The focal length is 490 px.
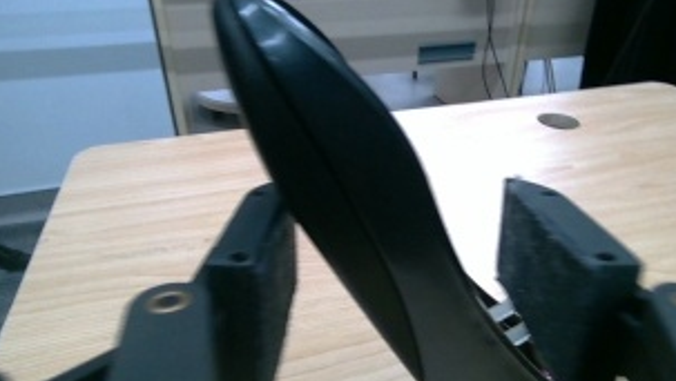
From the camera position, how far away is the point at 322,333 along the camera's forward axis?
30.3 centimetres

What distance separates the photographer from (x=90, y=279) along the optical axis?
0.349m

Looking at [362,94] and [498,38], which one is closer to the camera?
[362,94]

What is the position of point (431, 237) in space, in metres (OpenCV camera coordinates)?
(0.015, 0.007, 0.076)

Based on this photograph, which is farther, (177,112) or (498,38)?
(498,38)

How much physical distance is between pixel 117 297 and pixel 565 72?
1901mm

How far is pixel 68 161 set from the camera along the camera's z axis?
143.9 centimetres

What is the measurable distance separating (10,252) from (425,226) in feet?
4.807

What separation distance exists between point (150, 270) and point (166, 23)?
1196 millimetres

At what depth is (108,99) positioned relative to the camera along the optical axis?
4.524ft

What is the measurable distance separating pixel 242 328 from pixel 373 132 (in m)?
0.035

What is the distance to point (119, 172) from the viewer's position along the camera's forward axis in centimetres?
48.2

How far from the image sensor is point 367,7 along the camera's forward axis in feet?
5.080

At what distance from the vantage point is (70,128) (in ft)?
4.565

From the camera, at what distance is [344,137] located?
0.071m

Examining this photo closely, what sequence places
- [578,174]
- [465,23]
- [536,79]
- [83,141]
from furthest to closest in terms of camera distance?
[536,79] → [465,23] → [83,141] → [578,174]

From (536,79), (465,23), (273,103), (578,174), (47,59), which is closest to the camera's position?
(273,103)

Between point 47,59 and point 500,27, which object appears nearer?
point 47,59

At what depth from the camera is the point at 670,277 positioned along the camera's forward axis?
0.342 meters

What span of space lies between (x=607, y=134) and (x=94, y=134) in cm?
134.5

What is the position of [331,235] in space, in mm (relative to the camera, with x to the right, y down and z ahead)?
(-1, 7, 79)

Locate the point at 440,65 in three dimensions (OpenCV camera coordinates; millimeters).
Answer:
(363, -441, 1697)

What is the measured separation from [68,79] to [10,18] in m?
0.186
